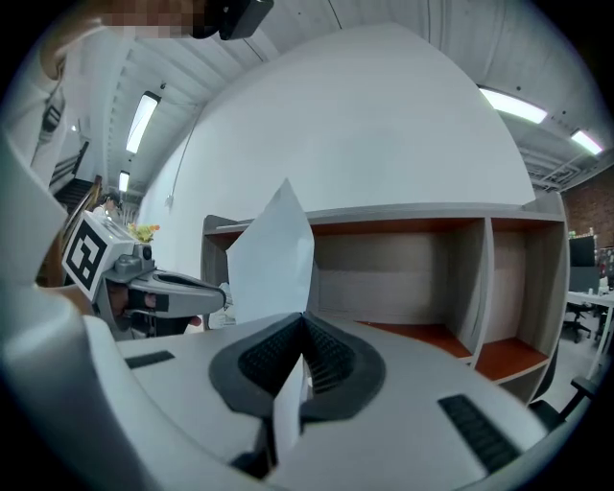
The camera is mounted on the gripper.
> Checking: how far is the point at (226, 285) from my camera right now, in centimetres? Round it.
28 cm
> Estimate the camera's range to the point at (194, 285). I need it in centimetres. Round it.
16 cm
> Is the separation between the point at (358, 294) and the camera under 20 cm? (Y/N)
N
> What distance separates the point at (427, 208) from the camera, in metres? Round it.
0.26 m
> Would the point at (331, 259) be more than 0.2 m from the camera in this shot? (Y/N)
Y
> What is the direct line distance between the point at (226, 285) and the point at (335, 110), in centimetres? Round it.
60 cm
